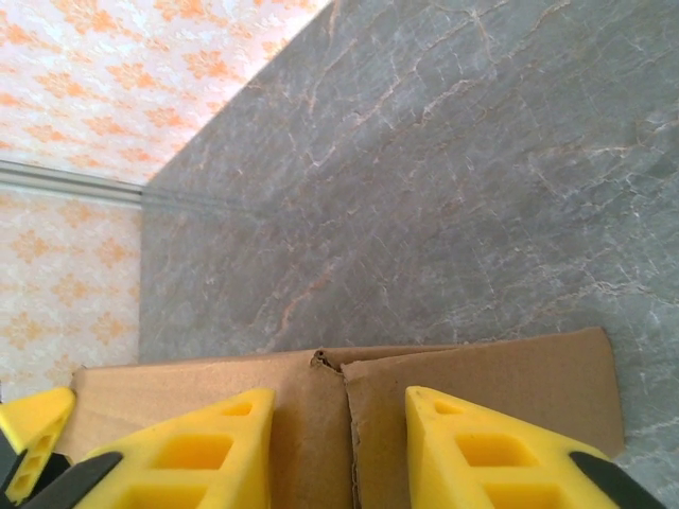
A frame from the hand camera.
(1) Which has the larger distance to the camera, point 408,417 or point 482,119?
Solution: point 482,119
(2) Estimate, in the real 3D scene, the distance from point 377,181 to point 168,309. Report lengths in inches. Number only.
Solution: 17.3
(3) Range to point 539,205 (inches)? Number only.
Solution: 8.6
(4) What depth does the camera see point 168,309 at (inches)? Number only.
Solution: 24.1
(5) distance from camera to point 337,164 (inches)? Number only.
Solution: 13.6
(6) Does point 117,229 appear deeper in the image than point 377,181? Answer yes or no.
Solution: yes
